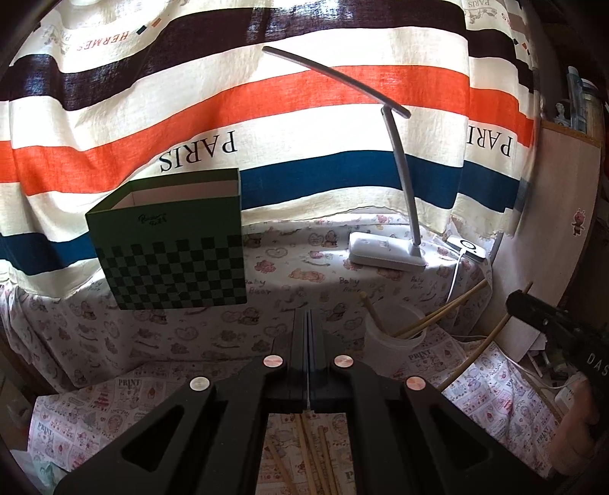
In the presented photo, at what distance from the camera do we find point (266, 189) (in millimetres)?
356

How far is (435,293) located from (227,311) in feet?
1.221

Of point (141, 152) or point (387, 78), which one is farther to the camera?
point (387, 78)

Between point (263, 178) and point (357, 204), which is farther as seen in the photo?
point (357, 204)

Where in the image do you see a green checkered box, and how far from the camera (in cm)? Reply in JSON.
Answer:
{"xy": [170, 243], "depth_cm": 20.4}

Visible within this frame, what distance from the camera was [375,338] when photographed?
301 mm

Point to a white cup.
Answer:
(392, 334)

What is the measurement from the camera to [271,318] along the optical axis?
32.2 cm

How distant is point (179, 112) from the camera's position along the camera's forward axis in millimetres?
221

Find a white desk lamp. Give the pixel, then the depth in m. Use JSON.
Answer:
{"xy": [384, 256], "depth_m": 0.348}

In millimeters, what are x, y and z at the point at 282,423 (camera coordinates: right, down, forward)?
(-29, 232, 259)

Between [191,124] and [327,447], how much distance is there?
471mm

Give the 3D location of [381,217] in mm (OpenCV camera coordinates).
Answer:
(156, -73, 440)

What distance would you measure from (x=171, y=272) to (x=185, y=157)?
0.617ft

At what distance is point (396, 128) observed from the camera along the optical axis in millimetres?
270

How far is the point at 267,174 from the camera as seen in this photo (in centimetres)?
34.6

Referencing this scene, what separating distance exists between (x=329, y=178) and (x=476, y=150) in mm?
275

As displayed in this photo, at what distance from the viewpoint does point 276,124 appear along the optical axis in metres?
0.310

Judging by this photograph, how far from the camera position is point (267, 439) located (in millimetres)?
231

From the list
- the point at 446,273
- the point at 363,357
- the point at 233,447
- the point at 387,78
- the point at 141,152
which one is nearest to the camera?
the point at 233,447
